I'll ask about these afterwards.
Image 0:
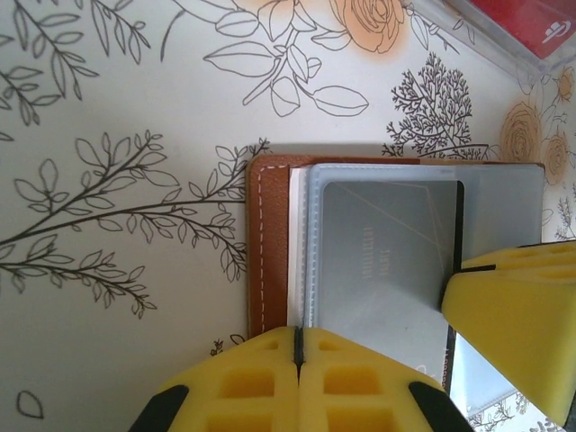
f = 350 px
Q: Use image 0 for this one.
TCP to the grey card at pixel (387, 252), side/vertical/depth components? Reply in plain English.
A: Approximately 1.0 in right, 0.7 in up and 0.7 in forward.
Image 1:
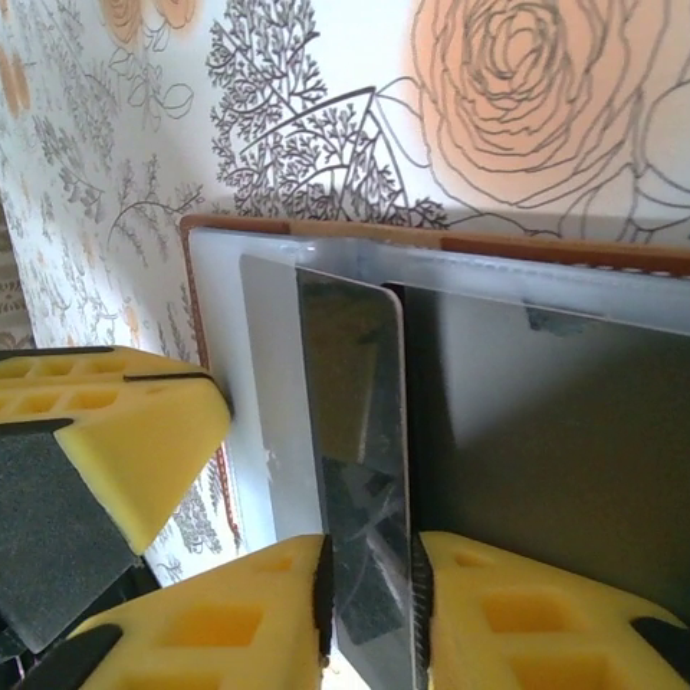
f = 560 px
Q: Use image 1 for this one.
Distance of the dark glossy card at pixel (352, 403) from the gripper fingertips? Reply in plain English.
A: 1.0 in from the fingertips.
